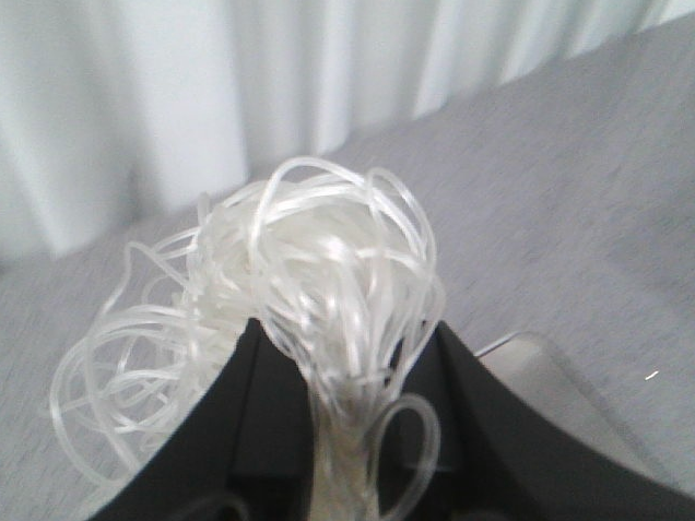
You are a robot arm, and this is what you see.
| distance camera to the scale at 543,370 | 41.0 centimetres. |
| the vermicelli at 315,272 depth (from camera) | 11.3 centimetres. |
| point 526,187 distance to camera | 54.8 centimetres. |
| point 433,424 distance to camera | 8.5 centimetres. |
| point 589,314 distance to camera | 44.8 centimetres. |
| range delta point 67,421 minus point 407,472 | 29.3 centimetres. |
| measured distance the scale at 543,370 to the vermicelli at 315,272 | 34.5 centimetres. |
